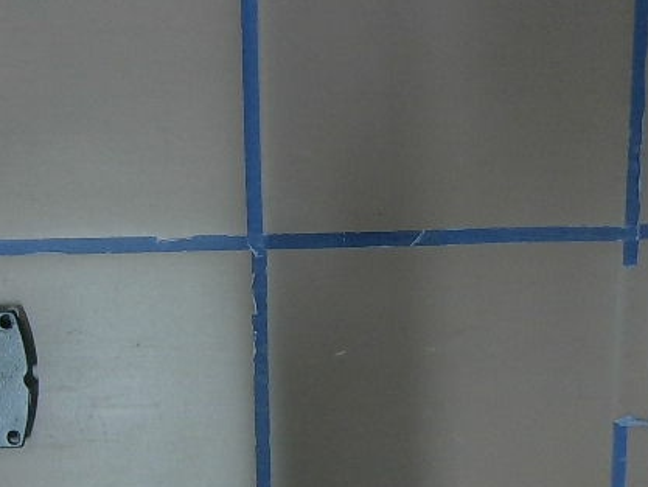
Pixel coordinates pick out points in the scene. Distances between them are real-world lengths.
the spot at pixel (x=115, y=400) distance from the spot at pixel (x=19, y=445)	0.066 m
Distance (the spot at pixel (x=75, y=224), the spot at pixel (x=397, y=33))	0.233 m
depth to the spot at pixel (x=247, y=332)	0.462 m
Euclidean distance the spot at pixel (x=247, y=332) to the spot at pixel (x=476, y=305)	0.150 m
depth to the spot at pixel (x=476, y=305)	0.476 m
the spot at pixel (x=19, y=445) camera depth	0.443 m
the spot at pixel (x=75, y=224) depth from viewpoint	0.446 m
